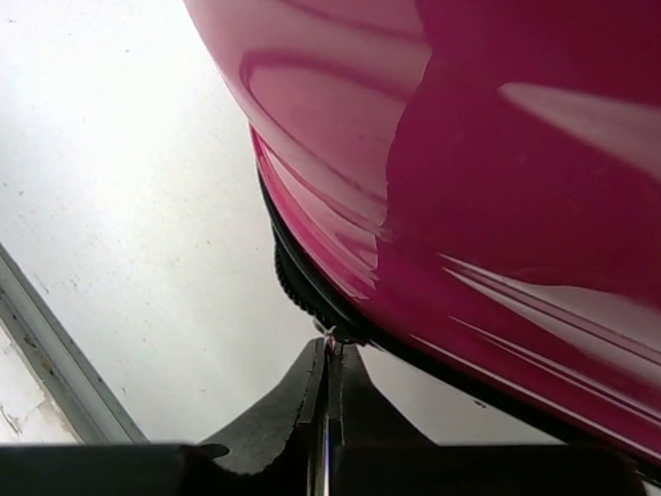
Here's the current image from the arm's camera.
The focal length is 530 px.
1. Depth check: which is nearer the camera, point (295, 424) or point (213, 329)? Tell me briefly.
Weighing point (295, 424) against point (213, 329) for camera distance, the nearer is point (295, 424).
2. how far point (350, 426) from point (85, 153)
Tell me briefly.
The 3D distance between point (350, 426) and point (85, 153) comes to 27.0 cm.
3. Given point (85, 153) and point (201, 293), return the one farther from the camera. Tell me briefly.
When point (85, 153) and point (201, 293) are compared by camera distance, the farther is point (85, 153).
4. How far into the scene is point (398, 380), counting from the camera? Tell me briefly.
Looking through the camera, point (398, 380) is about 22.5 cm away.
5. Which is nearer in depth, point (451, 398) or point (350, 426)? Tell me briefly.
Between point (350, 426) and point (451, 398), the nearer to the camera turns out to be point (350, 426).
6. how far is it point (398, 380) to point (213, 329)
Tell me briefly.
The direct distance between point (398, 380) and point (213, 329) works out to 9.2 cm.
